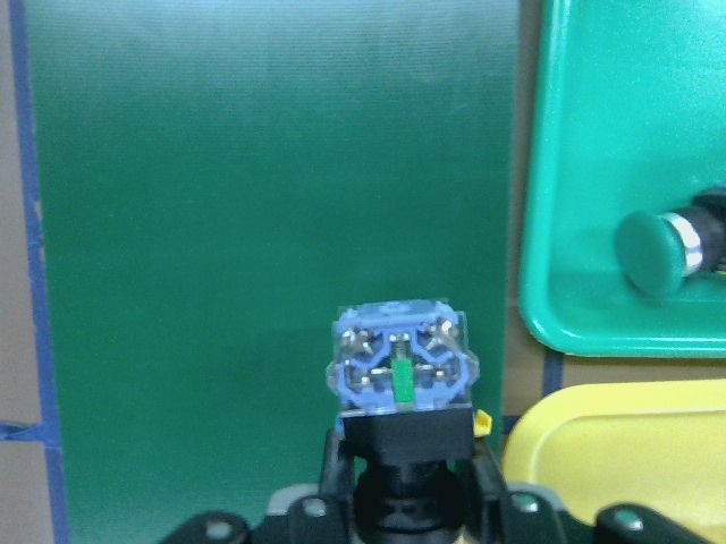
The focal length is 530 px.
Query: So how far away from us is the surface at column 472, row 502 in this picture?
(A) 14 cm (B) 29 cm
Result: A
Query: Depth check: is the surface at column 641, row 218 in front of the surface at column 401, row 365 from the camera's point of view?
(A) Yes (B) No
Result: B
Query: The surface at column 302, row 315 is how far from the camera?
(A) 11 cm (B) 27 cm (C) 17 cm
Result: C
